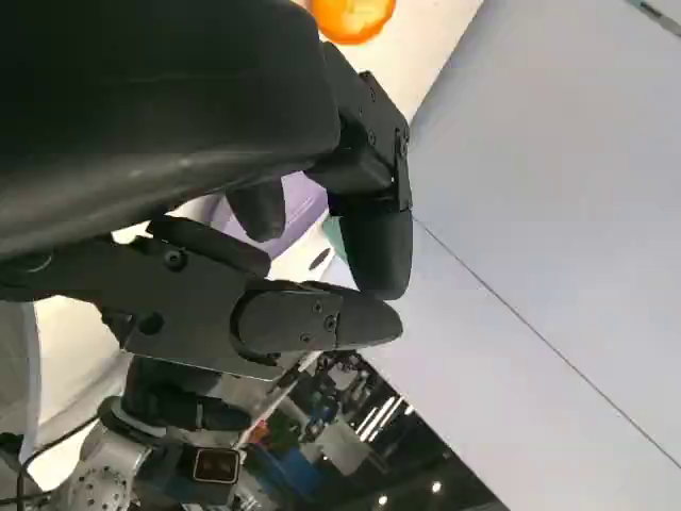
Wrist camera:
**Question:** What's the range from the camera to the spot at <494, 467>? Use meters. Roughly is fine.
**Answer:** From where the picture was taken, the spot at <494, 467> is about 0.85 meters away.

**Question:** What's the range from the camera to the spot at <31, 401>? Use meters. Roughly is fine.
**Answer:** From where the picture was taken, the spot at <31, 401> is about 0.35 meters away.

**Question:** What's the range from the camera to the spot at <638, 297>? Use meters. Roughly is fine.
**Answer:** From where the picture was taken, the spot at <638, 297> is about 0.55 meters away.

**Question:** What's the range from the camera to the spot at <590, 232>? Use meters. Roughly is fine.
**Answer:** From where the picture was taken, the spot at <590, 232> is about 0.56 meters away.

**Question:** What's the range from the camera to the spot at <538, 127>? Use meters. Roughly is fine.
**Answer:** From where the picture was taken, the spot at <538, 127> is about 0.54 meters away.

